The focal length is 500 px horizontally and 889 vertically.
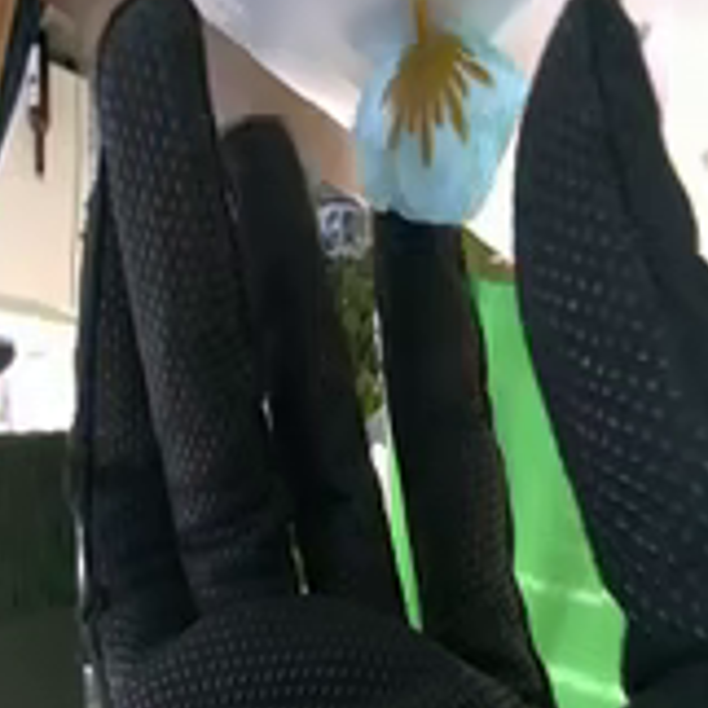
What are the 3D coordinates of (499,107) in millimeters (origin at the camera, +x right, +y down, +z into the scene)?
(31, -29, 109)

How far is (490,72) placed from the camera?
0.11 m

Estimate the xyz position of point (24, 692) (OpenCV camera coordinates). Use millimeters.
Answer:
(-445, 257, 631)

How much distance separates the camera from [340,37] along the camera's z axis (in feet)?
0.41

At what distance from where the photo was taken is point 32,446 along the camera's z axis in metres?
0.67

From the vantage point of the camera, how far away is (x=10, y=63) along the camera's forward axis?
3.297ft

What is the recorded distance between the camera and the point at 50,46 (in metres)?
1.61

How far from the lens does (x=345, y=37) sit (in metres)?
0.12

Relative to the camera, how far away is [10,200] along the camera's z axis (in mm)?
1481

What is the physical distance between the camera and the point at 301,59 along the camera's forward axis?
131mm

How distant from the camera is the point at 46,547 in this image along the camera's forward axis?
672mm
